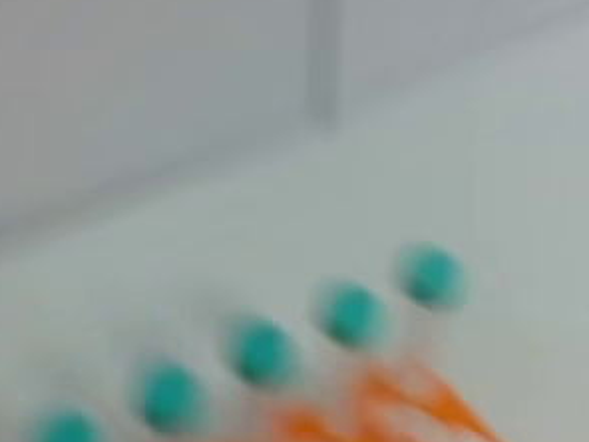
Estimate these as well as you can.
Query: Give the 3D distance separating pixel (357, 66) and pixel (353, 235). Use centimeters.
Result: Estimated: 10.9 cm.
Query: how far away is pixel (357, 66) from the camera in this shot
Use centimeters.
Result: Looks like 67.1 cm.
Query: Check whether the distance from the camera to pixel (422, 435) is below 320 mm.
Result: No
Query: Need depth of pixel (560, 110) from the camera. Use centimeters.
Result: 69.9 cm or so.
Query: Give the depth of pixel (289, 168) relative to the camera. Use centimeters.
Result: Roughly 64.8 cm.
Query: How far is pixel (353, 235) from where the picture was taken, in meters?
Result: Around 0.613 m.
